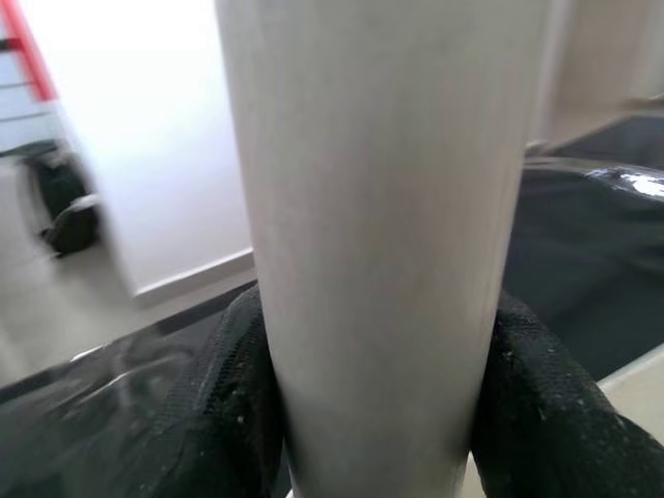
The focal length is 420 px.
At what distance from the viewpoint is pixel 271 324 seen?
61 mm

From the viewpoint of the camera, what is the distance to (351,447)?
0.063 meters

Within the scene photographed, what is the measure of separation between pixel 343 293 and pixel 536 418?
34 mm

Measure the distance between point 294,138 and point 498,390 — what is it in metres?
0.050

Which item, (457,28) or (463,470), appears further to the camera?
(463,470)

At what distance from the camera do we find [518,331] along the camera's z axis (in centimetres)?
6.8

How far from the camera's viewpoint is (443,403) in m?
0.060

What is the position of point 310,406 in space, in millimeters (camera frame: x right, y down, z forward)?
(-3, 24, 63)

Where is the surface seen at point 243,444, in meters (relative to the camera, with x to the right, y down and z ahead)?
(-0.013, 0.029, 0.060)

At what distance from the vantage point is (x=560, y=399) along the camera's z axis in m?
0.058

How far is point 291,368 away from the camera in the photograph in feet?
0.201

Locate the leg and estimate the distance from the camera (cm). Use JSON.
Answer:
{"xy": [374, 238], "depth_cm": 5.0}

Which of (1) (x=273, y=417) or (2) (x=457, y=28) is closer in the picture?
(2) (x=457, y=28)

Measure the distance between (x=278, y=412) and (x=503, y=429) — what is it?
3.6 centimetres

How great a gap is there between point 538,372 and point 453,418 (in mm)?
14

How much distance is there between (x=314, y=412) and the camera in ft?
0.206

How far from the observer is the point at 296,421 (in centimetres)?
6.7
